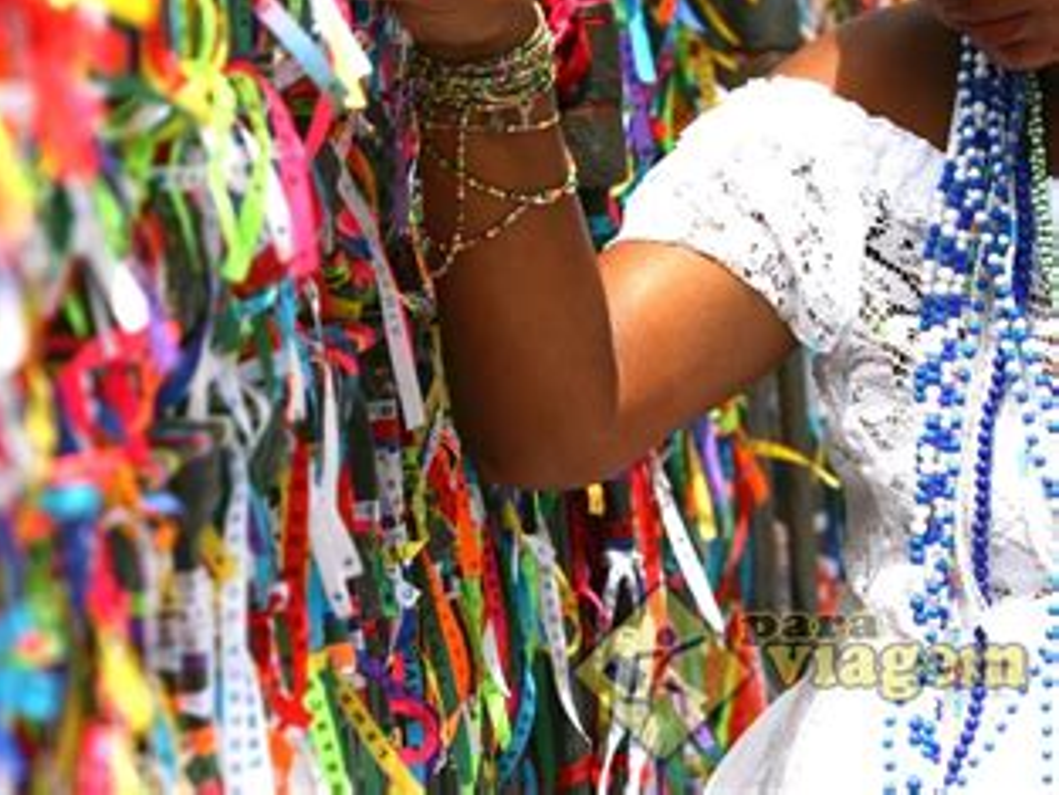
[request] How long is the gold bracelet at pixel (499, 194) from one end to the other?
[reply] 0.09 meters
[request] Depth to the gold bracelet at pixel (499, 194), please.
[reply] 2.07 meters
